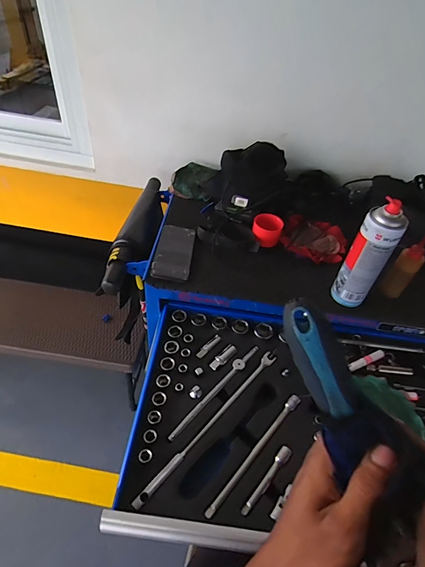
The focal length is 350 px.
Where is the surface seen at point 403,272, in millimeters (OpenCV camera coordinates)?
(383, -22, 703)

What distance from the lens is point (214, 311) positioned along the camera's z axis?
74.4cm

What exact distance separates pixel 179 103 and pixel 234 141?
19.6 centimetres

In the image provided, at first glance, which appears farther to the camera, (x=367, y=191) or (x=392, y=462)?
(x=367, y=191)

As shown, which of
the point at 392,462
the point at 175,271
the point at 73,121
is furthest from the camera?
the point at 73,121

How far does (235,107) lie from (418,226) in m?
0.583

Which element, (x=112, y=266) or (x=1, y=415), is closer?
(x=112, y=266)

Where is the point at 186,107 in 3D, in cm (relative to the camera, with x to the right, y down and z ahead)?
(-7.5, -51.8, 103.5)

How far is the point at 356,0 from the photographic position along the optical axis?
2.416 ft

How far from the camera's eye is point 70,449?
1.565m

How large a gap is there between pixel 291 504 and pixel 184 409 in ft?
1.182

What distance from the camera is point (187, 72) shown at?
96.3 centimetres

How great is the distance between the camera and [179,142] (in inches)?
43.88

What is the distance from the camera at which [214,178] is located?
3.012 feet

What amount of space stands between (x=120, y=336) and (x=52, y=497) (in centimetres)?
73.5

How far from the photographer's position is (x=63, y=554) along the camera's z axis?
3.787 feet

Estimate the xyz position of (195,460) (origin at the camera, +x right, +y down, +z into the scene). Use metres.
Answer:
(-0.028, 0.281, 0.557)

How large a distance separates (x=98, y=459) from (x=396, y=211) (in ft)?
5.253

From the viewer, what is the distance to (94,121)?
1042mm

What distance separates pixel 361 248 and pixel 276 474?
1.325 ft

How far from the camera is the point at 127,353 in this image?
1.203 meters

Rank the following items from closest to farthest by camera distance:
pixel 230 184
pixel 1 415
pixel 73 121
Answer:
pixel 230 184, pixel 73 121, pixel 1 415

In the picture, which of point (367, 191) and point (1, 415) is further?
point (1, 415)
